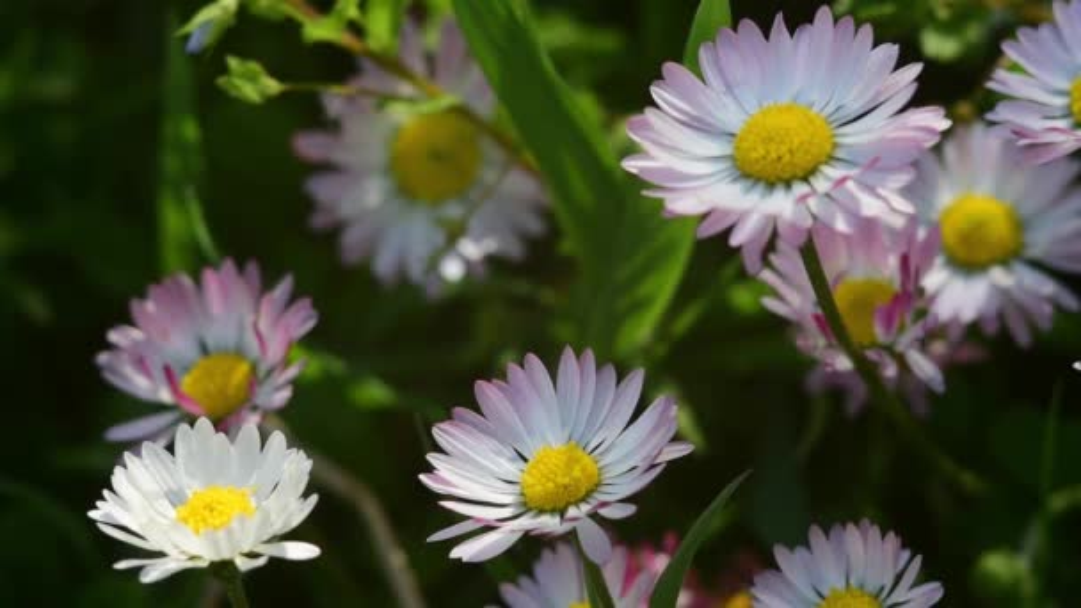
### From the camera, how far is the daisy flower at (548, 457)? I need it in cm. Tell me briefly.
The daisy flower at (548, 457) is at a depth of 18.5 cm.

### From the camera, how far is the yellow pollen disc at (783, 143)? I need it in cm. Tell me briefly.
The yellow pollen disc at (783, 143) is at a depth of 19.5 cm.

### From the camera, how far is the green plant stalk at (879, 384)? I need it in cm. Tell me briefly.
The green plant stalk at (879, 384) is at a depth of 20.4 cm.

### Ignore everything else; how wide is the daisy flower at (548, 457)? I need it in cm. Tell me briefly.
The width across the daisy flower at (548, 457) works out to 1.9 cm.

